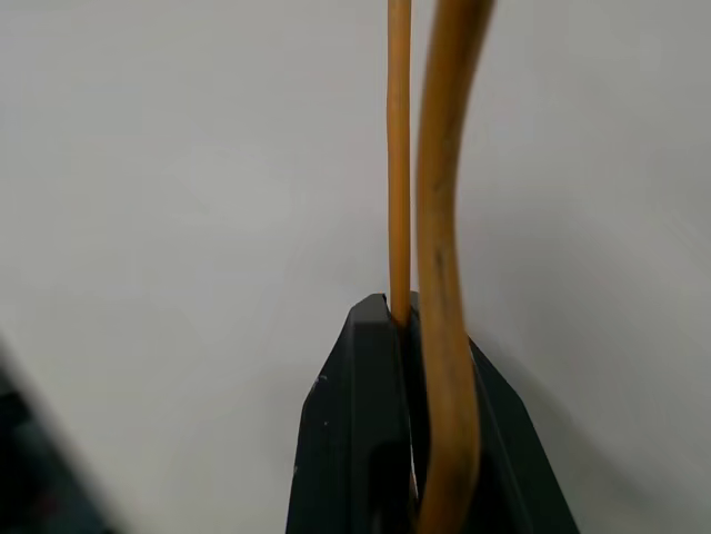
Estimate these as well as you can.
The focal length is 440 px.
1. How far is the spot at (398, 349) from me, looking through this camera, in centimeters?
About 7.2 centimeters from the camera.
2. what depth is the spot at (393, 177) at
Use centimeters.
I'd estimate 8.3 centimeters.
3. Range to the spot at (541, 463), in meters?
Maybe 0.061 meters.
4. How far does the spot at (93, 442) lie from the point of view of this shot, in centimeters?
It's about 12.0 centimeters away.
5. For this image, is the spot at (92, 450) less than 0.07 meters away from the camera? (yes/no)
no
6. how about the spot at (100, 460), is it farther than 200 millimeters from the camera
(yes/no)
no
